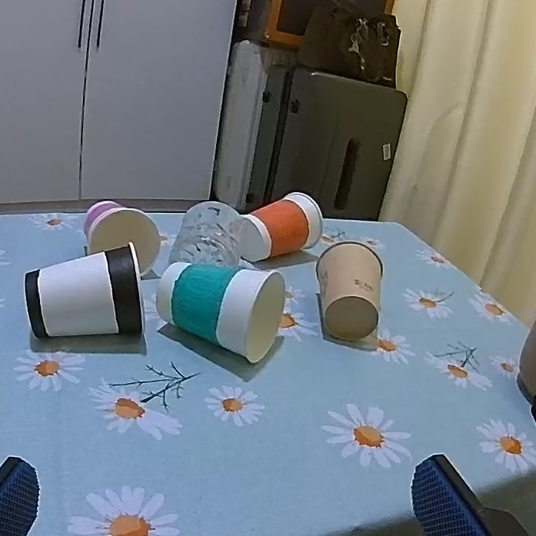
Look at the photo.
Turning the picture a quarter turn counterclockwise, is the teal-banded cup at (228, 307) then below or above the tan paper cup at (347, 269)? below
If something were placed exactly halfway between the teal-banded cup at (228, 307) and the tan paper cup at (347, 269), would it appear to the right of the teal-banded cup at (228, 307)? yes
